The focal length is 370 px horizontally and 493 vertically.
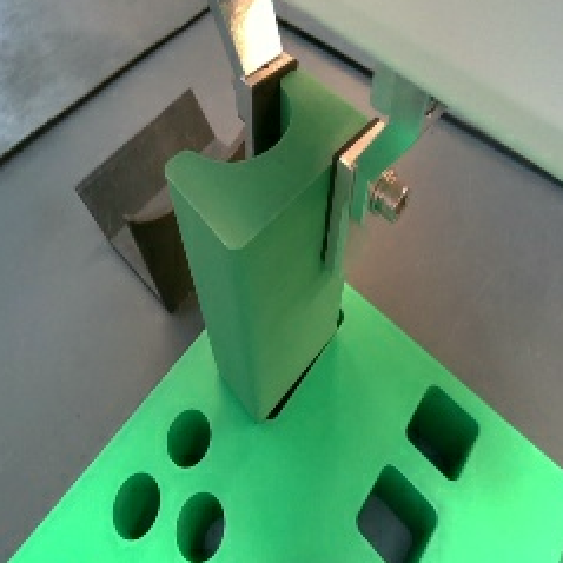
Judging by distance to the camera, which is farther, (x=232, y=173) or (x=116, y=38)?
(x=116, y=38)

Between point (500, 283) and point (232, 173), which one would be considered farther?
point (500, 283)

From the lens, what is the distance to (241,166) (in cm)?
12.1

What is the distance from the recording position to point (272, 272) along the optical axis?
0.124 m

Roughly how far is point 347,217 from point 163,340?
0.586 ft

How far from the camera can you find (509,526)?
0.154m

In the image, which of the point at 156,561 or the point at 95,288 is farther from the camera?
the point at 95,288

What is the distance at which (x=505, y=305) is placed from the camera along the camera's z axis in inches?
10.07

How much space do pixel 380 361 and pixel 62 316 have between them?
0.234 metres

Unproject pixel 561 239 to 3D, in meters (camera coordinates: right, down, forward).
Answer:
(0.211, -0.024, 0.276)

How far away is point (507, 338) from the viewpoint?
0.803 feet

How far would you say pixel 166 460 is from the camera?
6.90 inches

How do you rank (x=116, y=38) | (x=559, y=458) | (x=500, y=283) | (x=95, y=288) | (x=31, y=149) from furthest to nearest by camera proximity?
(x=116, y=38), (x=31, y=149), (x=95, y=288), (x=500, y=283), (x=559, y=458)

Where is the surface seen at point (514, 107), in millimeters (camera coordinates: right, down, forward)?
(38, -21, 60)

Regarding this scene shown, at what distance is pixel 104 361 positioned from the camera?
0.845ft

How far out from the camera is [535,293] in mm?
258

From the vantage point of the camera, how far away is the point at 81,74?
0.391 metres

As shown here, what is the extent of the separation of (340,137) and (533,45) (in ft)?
0.236

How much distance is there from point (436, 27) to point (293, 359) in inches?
5.07

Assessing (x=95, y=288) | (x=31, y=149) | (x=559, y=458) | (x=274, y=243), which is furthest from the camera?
(x=31, y=149)

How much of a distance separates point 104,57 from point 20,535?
1.162 ft

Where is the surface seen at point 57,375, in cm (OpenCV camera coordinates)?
(-15.6, 4.9, 25.5)

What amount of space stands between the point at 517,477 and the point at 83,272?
0.303m
